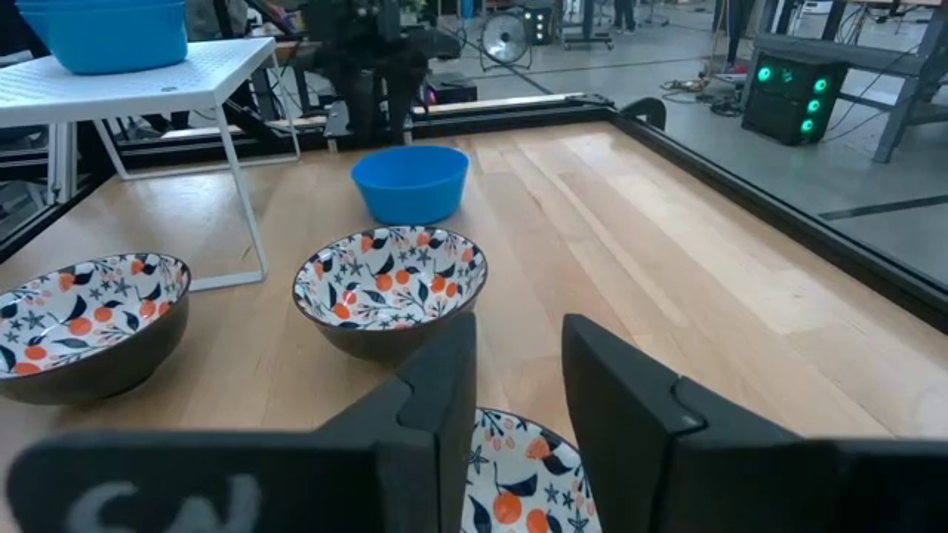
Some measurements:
Which way is the floral bowl located at (528, 495) from the fingertips, left or right, and how far? Reply in plain English. -> From here, 11 mm to the right.
In the gripper frame, how far must I translate up or down so I'm aligned with the floral bowl located at (528, 495)? Reply in plain English. -> The floral bowl located at (528, 495) is 98 mm down.
fingertips to the floral bowl located at (528, 495), forward component along the tool axis only? Reply in plain English. -> Still 53 mm.
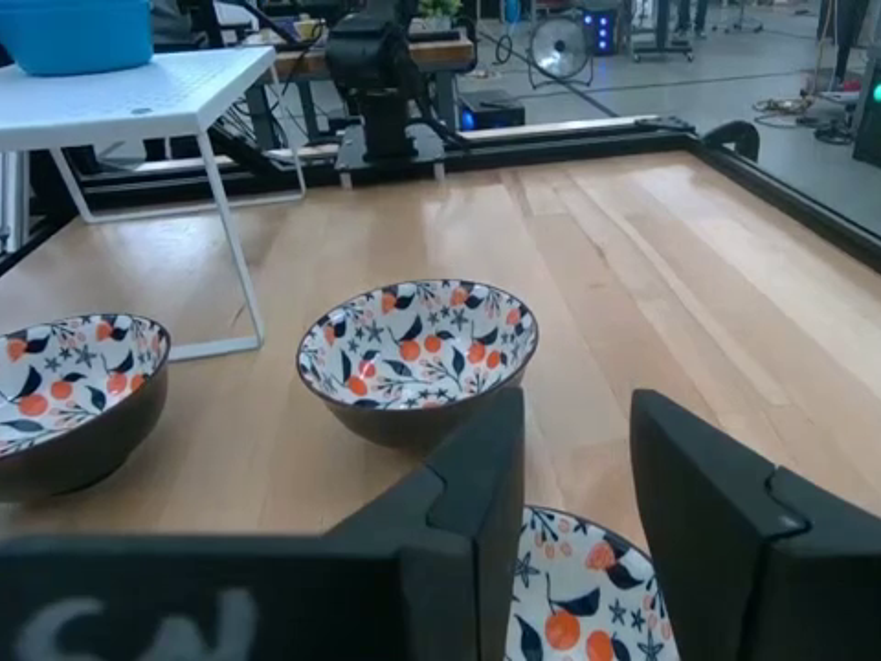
Which way is the floral bowl located at (588, 616) from the fingertips, left or right, and how far? Reply in plain English. -> From here, 11 mm to the right.
In the gripper frame, how far must I translate up or down so I'm aligned with the floral bowl located at (588, 616)? Reply in plain English. -> The floral bowl located at (588, 616) is 98 mm down.
fingertips to the floral bowl located at (588, 616), forward component along the tool axis only? Reply in plain English. -> Still 53 mm.
